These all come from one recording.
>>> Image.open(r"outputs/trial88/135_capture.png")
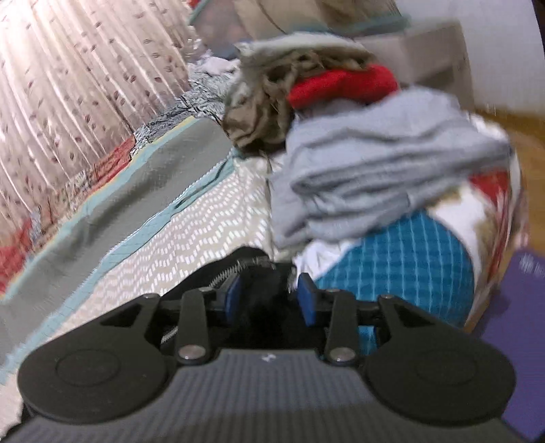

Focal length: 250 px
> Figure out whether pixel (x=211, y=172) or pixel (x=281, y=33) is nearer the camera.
pixel (x=211, y=172)
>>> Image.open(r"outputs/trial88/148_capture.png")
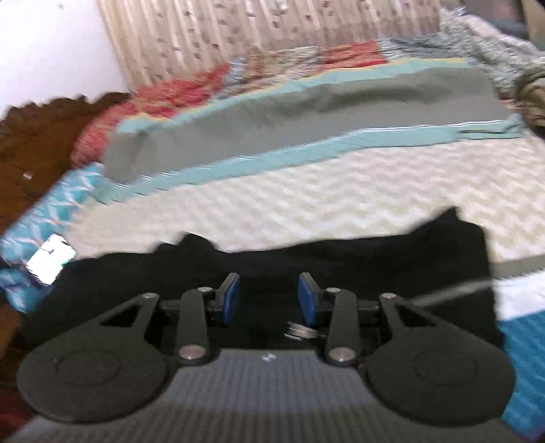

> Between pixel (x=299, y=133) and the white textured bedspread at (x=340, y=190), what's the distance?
approximately 27.4 cm
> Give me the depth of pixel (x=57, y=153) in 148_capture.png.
approximately 86.0 cm
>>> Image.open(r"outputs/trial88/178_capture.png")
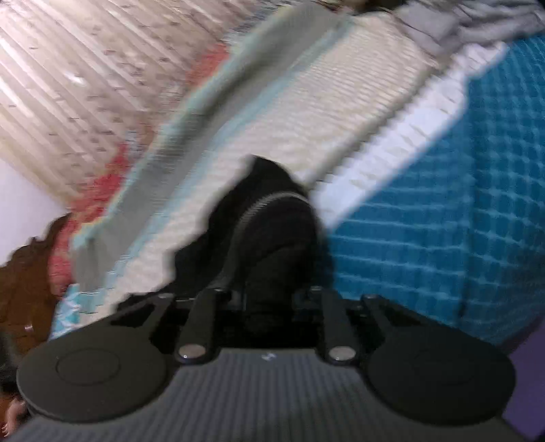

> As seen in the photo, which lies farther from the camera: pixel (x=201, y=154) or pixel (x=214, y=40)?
pixel (x=214, y=40)
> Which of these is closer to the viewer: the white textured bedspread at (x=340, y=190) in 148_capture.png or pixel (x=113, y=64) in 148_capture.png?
the white textured bedspread at (x=340, y=190) in 148_capture.png
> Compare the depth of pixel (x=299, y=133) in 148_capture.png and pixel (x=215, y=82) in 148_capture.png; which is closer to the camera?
pixel (x=299, y=133) in 148_capture.png
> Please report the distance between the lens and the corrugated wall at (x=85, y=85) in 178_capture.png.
approximately 99.8 cm
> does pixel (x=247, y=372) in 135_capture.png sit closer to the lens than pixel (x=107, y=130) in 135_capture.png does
yes
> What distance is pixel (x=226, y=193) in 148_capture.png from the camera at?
approximately 46.8 cm
